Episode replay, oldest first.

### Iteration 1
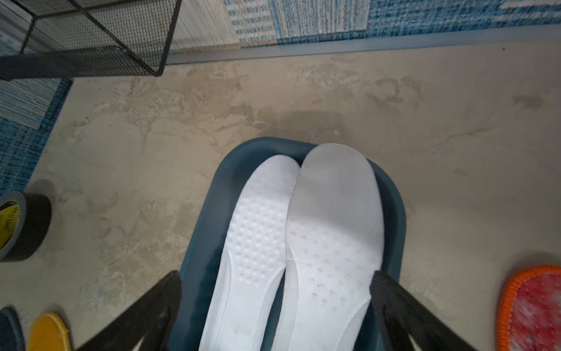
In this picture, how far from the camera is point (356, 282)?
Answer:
Around 5.5 inches
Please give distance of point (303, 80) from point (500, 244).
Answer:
Around 10.3 inches

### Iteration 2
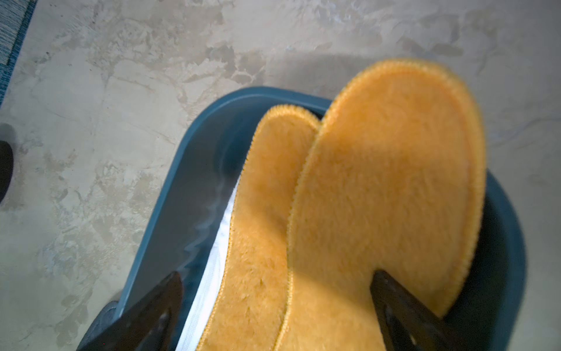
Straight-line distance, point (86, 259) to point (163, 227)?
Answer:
Around 7.5 inches
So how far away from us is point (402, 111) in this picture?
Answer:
Around 3.2 inches
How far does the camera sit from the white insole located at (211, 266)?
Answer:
Around 6.4 inches
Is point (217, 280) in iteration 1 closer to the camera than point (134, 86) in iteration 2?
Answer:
Yes

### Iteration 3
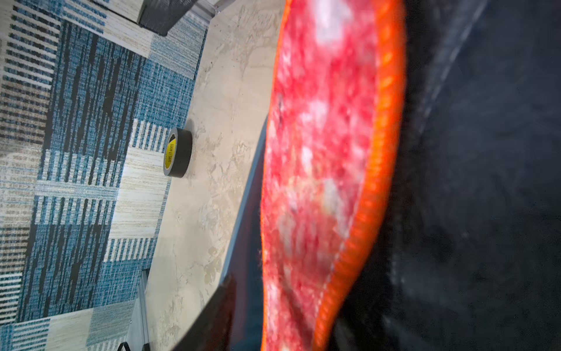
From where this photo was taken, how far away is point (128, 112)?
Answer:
Around 19.4 inches
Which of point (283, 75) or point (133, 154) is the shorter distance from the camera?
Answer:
Point (283, 75)
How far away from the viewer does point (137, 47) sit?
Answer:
Around 18.4 inches
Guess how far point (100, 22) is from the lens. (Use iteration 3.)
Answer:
Around 16.6 inches
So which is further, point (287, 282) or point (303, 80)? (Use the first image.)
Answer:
Point (303, 80)
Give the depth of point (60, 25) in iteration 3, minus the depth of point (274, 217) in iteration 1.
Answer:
8.0 inches
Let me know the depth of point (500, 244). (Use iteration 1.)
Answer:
Around 6.9 inches
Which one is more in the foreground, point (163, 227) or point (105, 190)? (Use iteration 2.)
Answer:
Point (163, 227)
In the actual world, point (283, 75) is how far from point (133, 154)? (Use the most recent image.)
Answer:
Around 22.6 inches
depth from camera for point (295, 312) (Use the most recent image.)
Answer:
Around 3.5 inches
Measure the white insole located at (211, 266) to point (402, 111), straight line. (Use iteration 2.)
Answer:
Around 6.4 inches
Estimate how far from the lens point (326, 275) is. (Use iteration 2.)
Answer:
Around 4.2 inches
